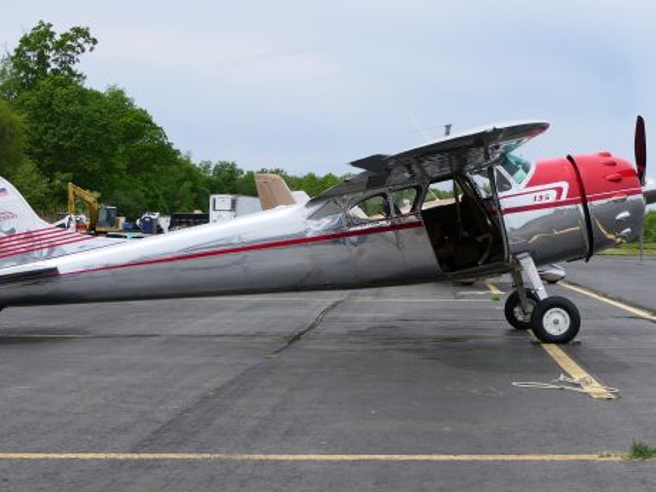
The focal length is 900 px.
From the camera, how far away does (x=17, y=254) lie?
11.8 m

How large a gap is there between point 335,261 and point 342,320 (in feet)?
10.8

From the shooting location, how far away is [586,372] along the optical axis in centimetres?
852

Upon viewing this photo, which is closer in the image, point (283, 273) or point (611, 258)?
point (283, 273)

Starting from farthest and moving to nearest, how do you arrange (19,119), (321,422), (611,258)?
(19,119) > (611,258) > (321,422)

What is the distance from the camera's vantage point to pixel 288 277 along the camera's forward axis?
440 inches

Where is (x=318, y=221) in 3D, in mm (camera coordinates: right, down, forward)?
(-114, -302, 11190)

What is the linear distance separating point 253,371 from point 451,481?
430cm

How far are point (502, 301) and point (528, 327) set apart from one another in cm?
490

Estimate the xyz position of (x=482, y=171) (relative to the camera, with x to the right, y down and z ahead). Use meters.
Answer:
(1.94, -0.93, 11.16)

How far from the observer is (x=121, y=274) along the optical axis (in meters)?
11.3

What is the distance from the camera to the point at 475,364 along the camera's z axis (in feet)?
30.2

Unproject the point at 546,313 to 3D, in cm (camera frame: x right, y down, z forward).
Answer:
(261, 80, 1060)

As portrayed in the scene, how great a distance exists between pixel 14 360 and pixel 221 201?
47846mm

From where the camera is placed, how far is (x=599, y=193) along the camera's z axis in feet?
36.2

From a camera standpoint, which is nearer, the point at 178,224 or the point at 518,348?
the point at 518,348

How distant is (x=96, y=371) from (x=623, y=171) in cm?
675

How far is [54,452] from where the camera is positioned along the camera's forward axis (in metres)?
5.68

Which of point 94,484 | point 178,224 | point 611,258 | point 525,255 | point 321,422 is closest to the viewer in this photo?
point 94,484

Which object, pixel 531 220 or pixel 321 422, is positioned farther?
pixel 531 220

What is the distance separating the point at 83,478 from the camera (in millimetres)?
5080

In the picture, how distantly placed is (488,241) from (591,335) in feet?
6.13

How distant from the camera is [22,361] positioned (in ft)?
32.3
